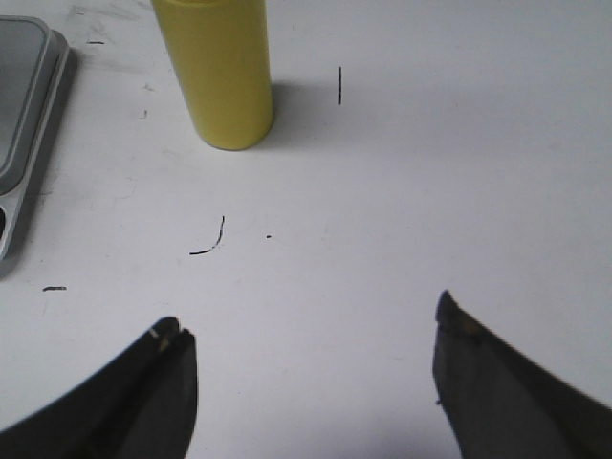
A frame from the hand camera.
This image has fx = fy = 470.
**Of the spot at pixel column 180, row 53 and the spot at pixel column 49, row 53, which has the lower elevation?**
spot at pixel column 49, row 53

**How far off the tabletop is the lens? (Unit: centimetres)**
31.7

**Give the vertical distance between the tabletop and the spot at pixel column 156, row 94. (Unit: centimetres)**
0.0

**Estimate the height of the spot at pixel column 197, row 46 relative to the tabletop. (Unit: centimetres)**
11.0

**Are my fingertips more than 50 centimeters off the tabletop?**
No

